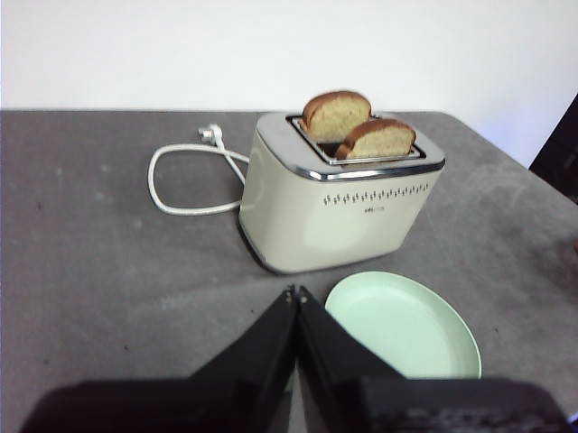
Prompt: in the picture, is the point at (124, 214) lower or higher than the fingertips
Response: Higher

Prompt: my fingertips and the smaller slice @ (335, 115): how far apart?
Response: Roughly 43.0 cm

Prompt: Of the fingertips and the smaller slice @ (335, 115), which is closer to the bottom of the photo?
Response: The fingertips

